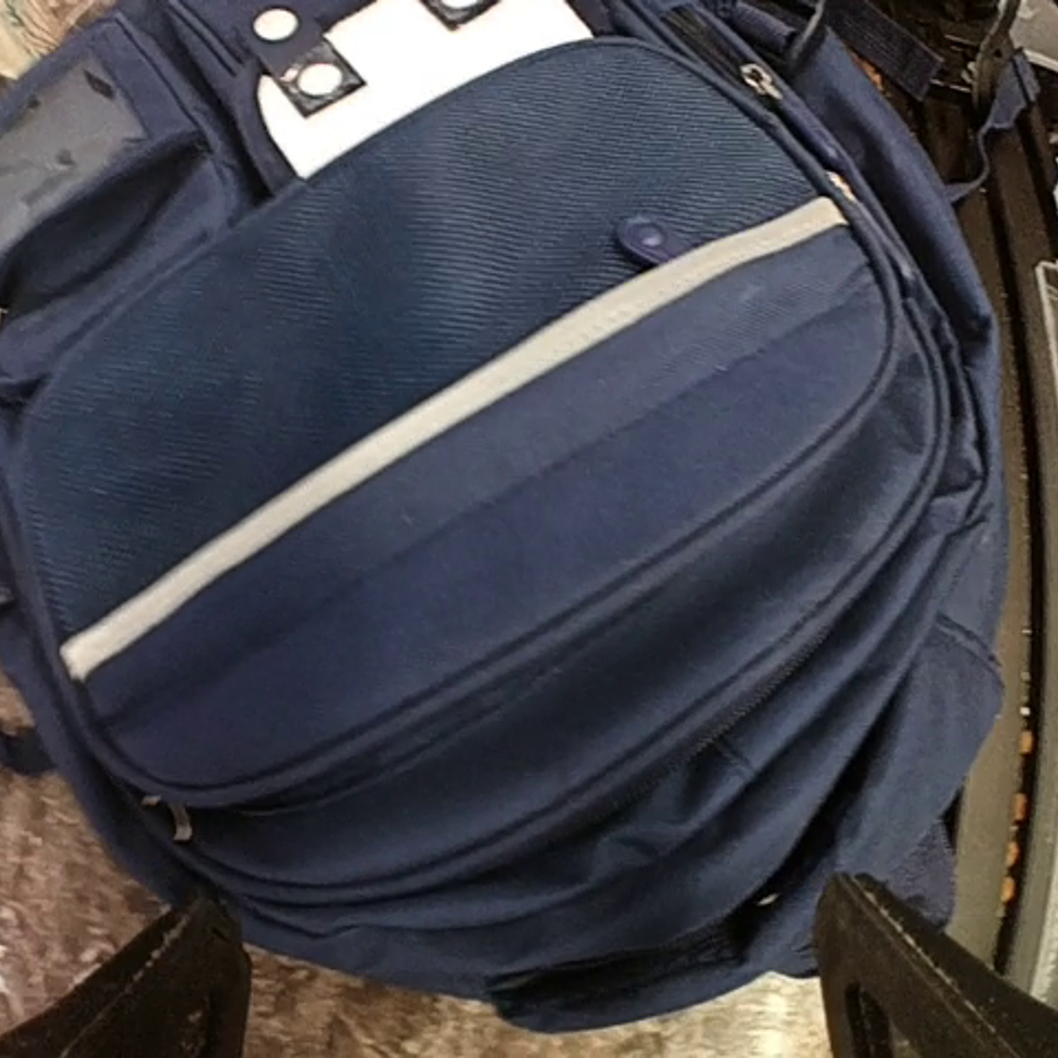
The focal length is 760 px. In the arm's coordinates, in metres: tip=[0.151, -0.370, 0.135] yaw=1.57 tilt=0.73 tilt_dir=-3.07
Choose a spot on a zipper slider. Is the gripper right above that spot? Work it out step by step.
Zipper slider: pixel (759, 78)
Spot straight below the gripper: (551, 874)
Offset right in the image: about 0.075 m
Offset up in the image: about 0.222 m
Image right, in the arm's axes = (cos(yaw), sin(yaw)) = (cos(1.57), sin(1.57)) = (0.001, 1.000)
Image up, in the arm's axes = (-sin(yaw), cos(yaw)) = (-1.000, 0.001)
Move = offset right * image right + offset up * image up = 0.075 * (0.001, 1.000) + 0.222 * (-1.000, 0.001) = (-0.222, 0.075) m
Goal = tip + move = (0.151, -0.370) + (-0.222, 0.075) = (-0.071, -0.295) m
Distance to move = sqrt((-0.222)^2 + 0.075^2) = 0.234 m
Lined up (within 0.02 m)? 0.234 >= 0.02, so no
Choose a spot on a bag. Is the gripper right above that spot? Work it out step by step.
Bag: pixel (470, 530)
Spot straight below the gripper: (551, 874)
Offset right in the image: about -0.015 m
Offset up in the image: about 0.072 m
Image right, in the arm's axes = (cos(yaw), sin(yaw)) = (cos(1.57), sin(1.57)) = (0.001, 1.000)
Image up, in the arm's axes = (-sin(yaw), cos(yaw)) = (-1.000, 0.001)
Move = offset right * image right + offset up * image up = -0.015 * (0.001, 1.000) + 0.072 * (-1.000, 0.001) = (-0.072, -0.015) m
Goal = tip + move = (0.151, -0.370) + (-0.072, -0.015) = (0.079, -0.385) m
Distance to move = sqrt((-0.072)^2 + (-0.015)^2) = 0.074 m
Lined up (within 0.02 m)? 0.074 >= 0.02, so no
